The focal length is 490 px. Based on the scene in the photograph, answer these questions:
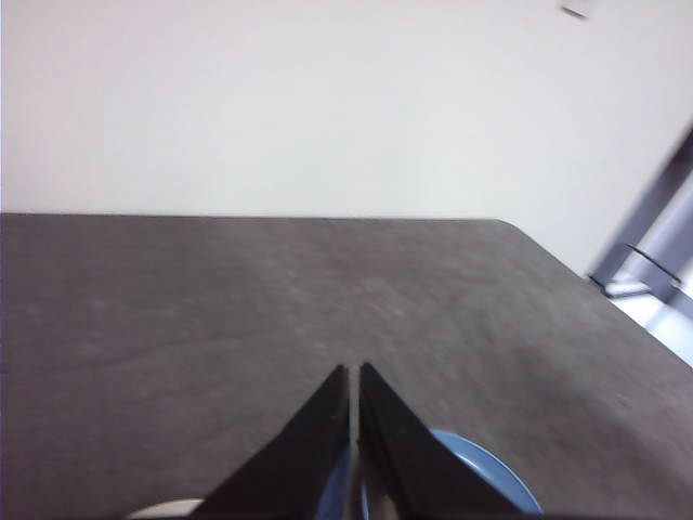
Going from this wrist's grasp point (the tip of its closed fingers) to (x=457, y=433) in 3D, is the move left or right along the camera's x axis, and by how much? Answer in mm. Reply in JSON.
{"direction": "right", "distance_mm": 125}

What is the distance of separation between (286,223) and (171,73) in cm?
31.8

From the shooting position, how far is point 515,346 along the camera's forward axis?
0.806m

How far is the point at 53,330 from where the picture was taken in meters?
0.533

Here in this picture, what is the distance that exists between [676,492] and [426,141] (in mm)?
690

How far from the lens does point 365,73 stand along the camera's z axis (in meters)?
0.809

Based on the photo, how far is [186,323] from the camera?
1.990 ft

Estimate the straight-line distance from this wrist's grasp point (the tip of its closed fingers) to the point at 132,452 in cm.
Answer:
41.2

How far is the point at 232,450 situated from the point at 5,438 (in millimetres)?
193

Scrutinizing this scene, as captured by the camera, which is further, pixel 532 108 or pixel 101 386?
pixel 532 108

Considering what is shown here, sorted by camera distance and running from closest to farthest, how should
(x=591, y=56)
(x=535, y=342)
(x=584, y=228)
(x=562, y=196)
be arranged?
(x=535, y=342), (x=591, y=56), (x=562, y=196), (x=584, y=228)

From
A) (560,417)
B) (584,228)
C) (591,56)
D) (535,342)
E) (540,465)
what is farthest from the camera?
(584,228)

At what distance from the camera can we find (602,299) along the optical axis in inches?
41.80

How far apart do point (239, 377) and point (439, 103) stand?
2.076 feet

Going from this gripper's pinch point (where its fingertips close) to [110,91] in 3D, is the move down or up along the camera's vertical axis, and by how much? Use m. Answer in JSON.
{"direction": "up", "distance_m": 0.248}

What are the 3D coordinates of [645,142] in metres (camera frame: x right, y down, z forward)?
(0.814, -0.331, 1.383)

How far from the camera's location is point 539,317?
0.907 meters

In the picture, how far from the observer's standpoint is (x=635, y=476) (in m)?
0.642

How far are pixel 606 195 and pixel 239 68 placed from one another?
1.182 m

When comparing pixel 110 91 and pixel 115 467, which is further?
pixel 110 91

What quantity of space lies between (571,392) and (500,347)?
119mm

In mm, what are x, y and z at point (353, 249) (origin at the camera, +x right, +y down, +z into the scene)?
(-2, -20, 893)

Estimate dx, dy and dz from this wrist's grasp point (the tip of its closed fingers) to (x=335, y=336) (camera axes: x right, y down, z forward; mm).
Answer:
(-28, 75, 555)

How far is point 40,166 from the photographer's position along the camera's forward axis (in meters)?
0.649

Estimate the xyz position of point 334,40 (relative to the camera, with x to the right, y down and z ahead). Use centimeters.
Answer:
(-3.1, -33.3, 74.6)

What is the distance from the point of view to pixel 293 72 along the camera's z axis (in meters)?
0.746

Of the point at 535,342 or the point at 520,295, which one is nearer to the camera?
the point at 535,342
